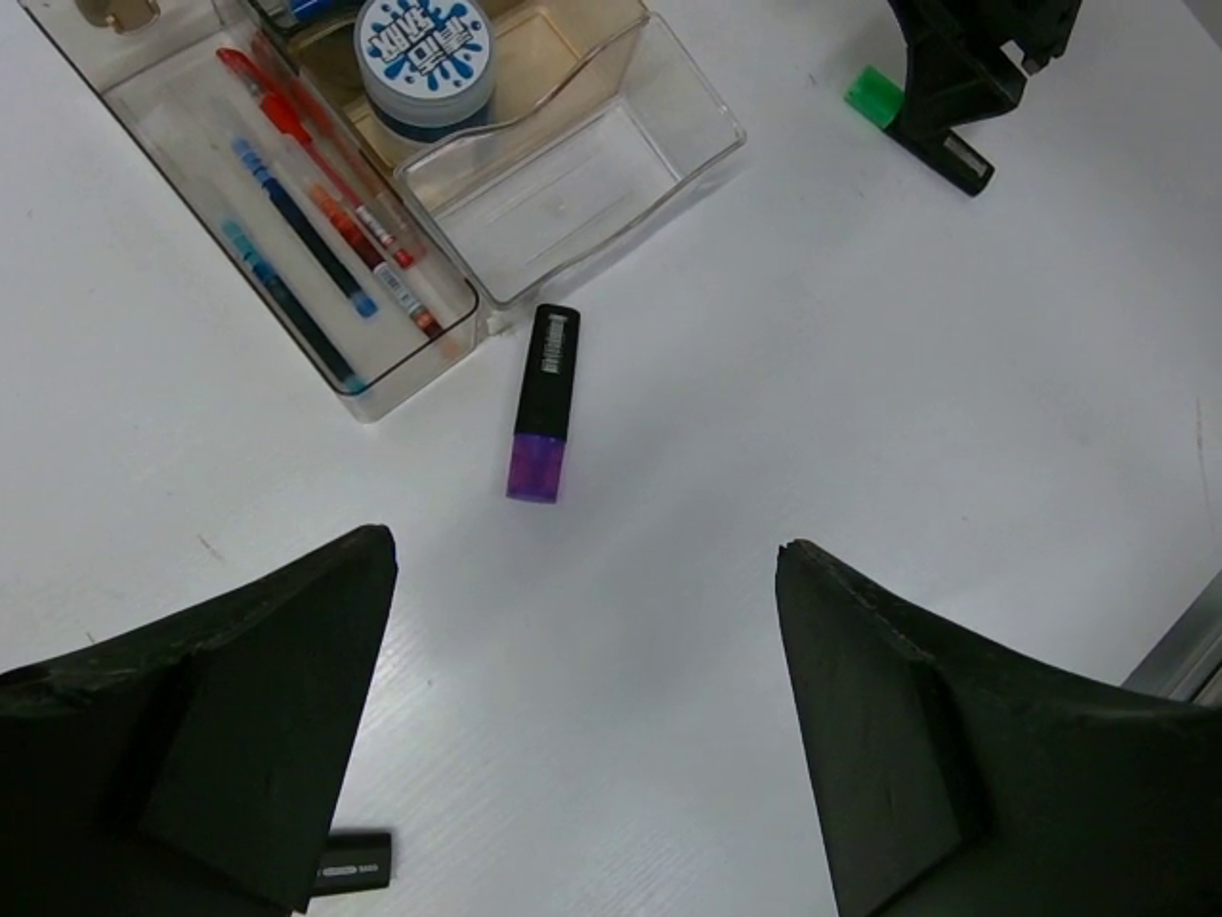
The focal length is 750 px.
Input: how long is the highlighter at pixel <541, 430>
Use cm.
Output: About 10.6 centimetres.
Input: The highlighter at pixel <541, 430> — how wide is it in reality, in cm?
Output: About 2.5 centimetres.
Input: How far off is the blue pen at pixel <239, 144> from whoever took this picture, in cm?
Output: About 38.9 centimetres.
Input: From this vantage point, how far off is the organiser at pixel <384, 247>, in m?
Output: About 0.392 metres.
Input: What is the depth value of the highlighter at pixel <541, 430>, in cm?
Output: About 38.2 centimetres.
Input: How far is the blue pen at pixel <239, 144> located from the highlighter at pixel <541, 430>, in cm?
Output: About 21.9 centimetres.
